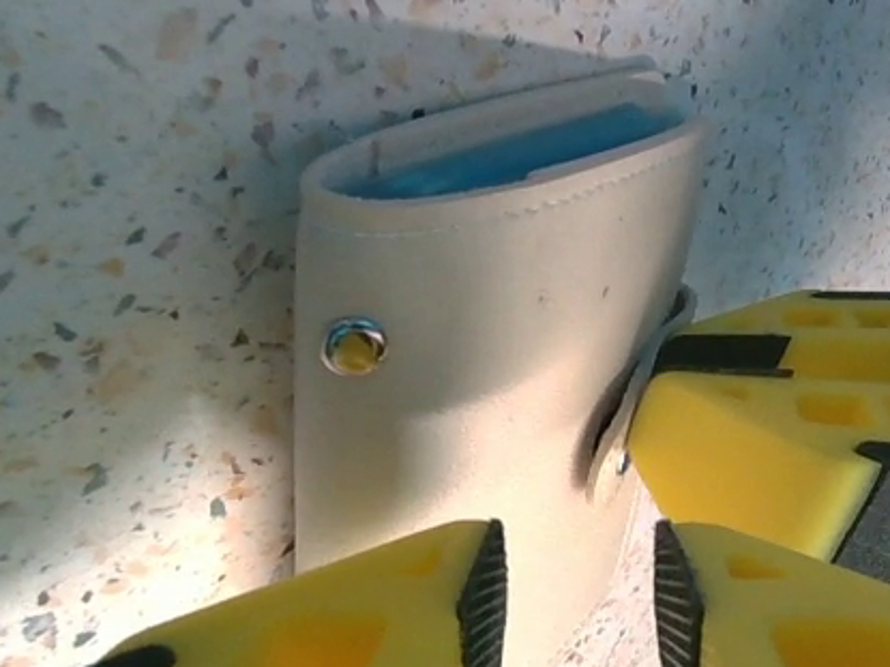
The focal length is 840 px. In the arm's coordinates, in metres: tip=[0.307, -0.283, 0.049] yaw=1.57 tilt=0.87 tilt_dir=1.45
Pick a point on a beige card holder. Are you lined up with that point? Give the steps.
Beige card holder: at (485, 387)
Where the gripper would land, going straight down: (459, 474)
Offset right in the image ≈ 0.005 m
Offset up in the image ≈ 0.012 m
Image right, in the arm's axes = (cos(yaw), sin(yaw)) = (cos(1.57), sin(1.57)) = (0.001, 1.000)
Image up, in the arm's axes = (-sin(yaw), cos(yaw)) = (-1.000, 0.001)
Move = offset right × image right + offset up × image up = 0.005 × (0.001, 1.000) + 0.012 × (-1.000, 0.001) = (-0.012, 0.005) m
Goal = tip + move = (0.307, -0.283) + (-0.012, 0.005) = (0.295, -0.278) m
Distance to move = √((-0.012)² + 0.005²) = 0.013 m
Lined up (within 0.02 m)? 0.013 < 0.02, so yes
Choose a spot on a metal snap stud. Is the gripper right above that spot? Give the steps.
Metal snap stud: at (350, 344)
Where the gripper would land, going straight down: (459, 474)
Offset right in the image ≈ -0.009 m
Offset up in the image ≈ 0.024 m
Image right, in the arm's axes = (cos(yaw), sin(yaw)) = (cos(1.57), sin(1.57)) = (0.001, 1.000)
Image up, in the arm's axes = (-sin(yaw), cos(yaw)) = (-1.000, 0.001)
Move = offset right × image right + offset up × image up = -0.009 × (0.001, 1.000) + 0.024 × (-1.000, 0.001) = (-0.024, -0.009) m
Goal = tip + move = (0.307, -0.283) + (-0.024, -0.009) = (0.283, -0.292) m
Distance to move = √((-0.024)² + (-0.009)²) = 0.026 m
Lined up (within 0.02 m)? 0.026 ≥ 0.02, so no
